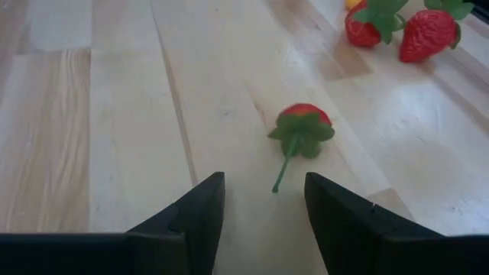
gripper pushed 100 millimeters where it points... still short of the strawberry at <432, 30>?
(a) Yes
(b) No
(b)
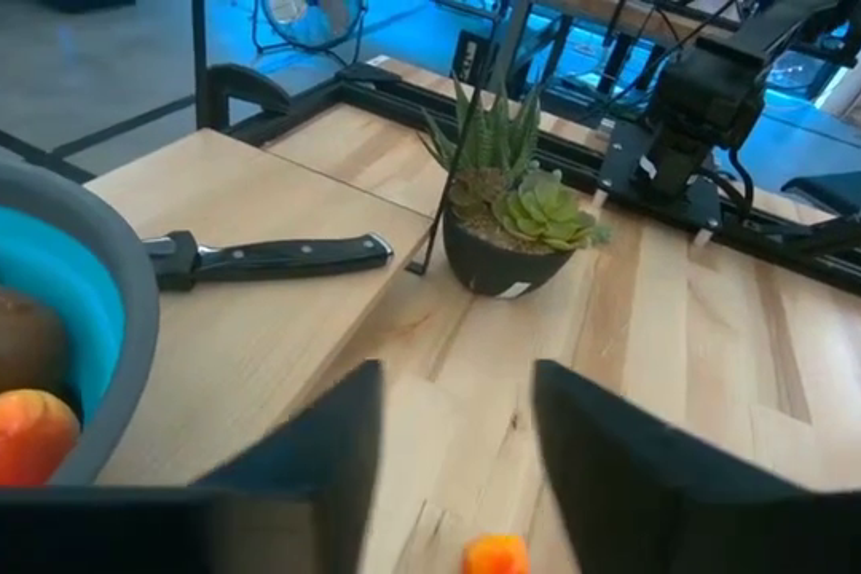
gripper pushed 100 millimeters where it points... still short of the potted succulent at <517, 225>?
(a) Yes
(b) No
(a)
